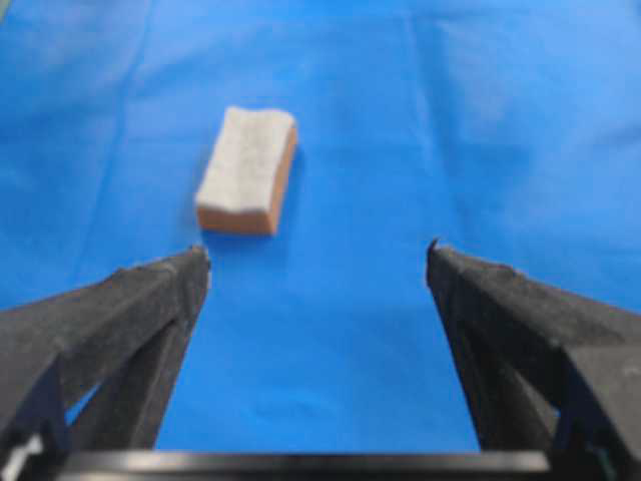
Point (434, 215) is at a depth of 48.0 cm.
The camera is separated from point (471, 202) by 48.6 cm.
The extra depth of point (62, 203) over point (557, 398) is 42.0 cm.
The actual distance between point (272, 398) and point (62, 203) is close to 24.7 cm.
From the lens, point (397, 253) is about 45.9 cm away.
Seen from the camera, point (554, 113) lies at a depth of 54.6 cm.
